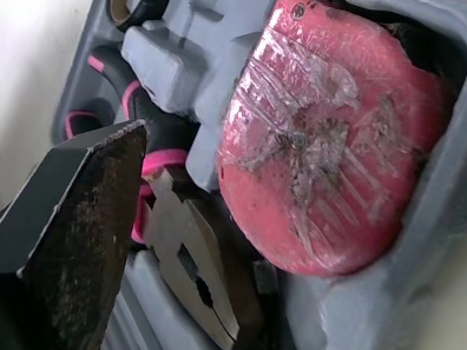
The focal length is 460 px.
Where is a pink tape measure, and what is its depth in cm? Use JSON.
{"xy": [331, 166], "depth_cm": 9.0}
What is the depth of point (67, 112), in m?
0.219
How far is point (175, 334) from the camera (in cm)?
12.5
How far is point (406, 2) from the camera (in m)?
0.085
